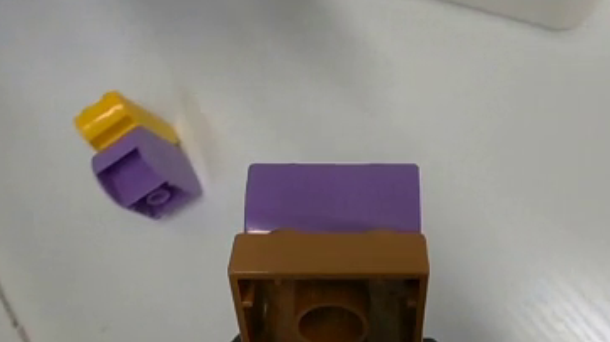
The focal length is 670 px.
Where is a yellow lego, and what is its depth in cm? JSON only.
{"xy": [112, 117], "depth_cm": 37.1}
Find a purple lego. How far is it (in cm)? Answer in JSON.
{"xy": [142, 171], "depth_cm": 37.0}
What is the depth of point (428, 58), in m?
0.38
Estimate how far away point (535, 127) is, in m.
0.36
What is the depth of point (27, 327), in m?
0.43
